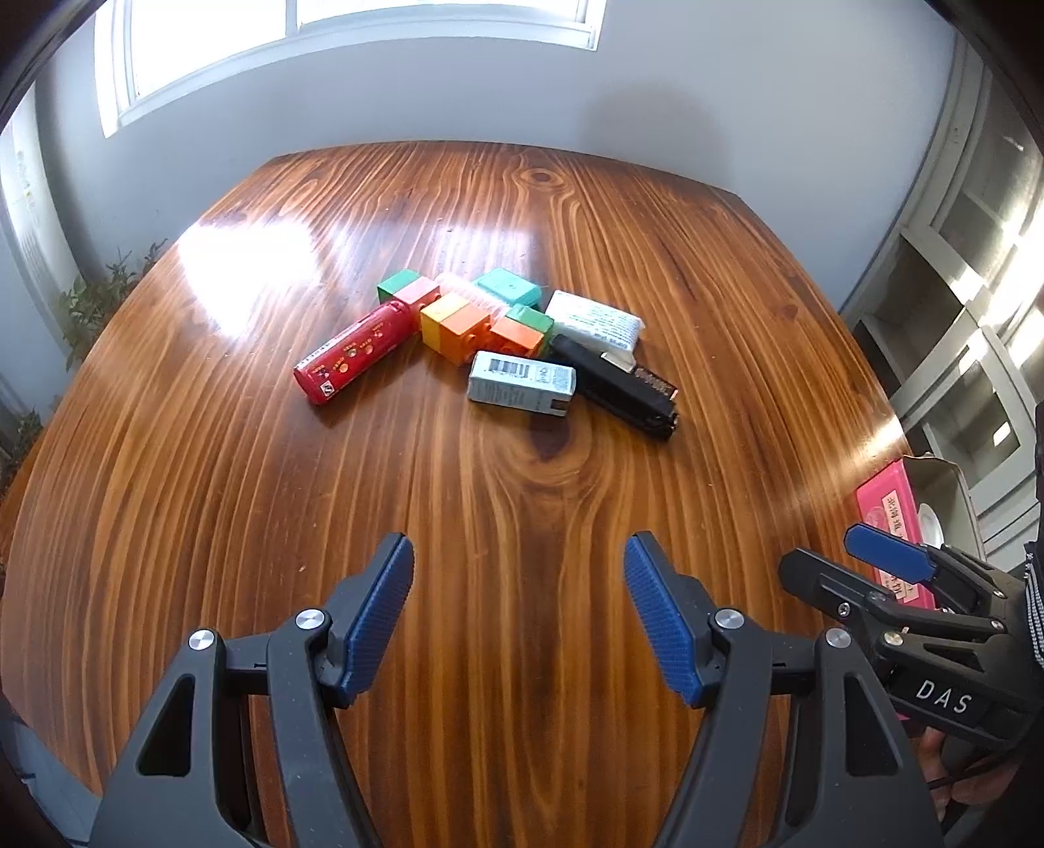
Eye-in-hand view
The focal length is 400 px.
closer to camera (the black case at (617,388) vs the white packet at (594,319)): the black case
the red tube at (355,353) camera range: 25 centimetres
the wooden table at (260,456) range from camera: 22 centimetres
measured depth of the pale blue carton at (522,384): 24 centimetres
